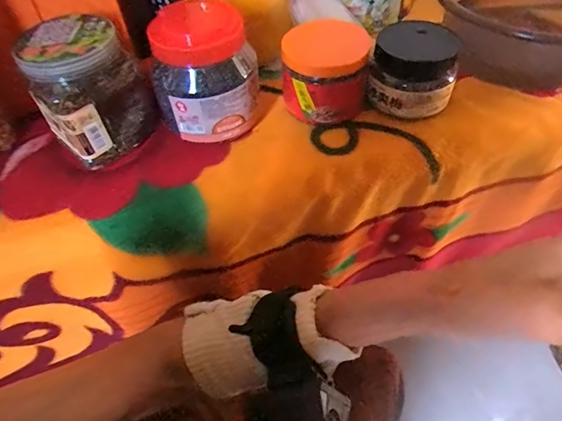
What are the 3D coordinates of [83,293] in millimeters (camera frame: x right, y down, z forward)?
(-224, 94, 465)

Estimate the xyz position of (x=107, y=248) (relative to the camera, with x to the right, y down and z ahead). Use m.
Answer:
(-0.182, 0.040, 0.427)

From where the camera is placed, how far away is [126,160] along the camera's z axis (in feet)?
1.53

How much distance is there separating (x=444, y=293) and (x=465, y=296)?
0.43 inches

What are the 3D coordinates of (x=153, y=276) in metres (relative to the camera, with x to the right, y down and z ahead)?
(-0.148, 0.077, 0.478)

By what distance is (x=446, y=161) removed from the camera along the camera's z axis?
0.48 metres

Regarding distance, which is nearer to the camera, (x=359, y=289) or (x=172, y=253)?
(x=359, y=289)

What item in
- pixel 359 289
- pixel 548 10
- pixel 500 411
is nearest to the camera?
pixel 359 289

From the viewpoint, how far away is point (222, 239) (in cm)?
46.6

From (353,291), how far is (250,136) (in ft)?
0.89

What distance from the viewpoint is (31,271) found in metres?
0.41

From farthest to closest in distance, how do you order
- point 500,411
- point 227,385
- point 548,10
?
point 500,411 → point 548,10 → point 227,385

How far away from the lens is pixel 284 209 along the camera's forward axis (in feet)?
1.52

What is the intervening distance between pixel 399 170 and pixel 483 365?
920 mm

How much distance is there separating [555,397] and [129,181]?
1163 millimetres

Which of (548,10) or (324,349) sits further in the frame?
(548,10)

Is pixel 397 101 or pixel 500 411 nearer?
pixel 397 101

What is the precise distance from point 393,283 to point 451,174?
0.943 ft

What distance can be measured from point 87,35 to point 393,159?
342 millimetres

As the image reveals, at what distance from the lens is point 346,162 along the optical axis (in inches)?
18.17

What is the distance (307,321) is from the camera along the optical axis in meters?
0.27

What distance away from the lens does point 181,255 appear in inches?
18.26

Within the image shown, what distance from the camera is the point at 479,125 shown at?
48.9cm
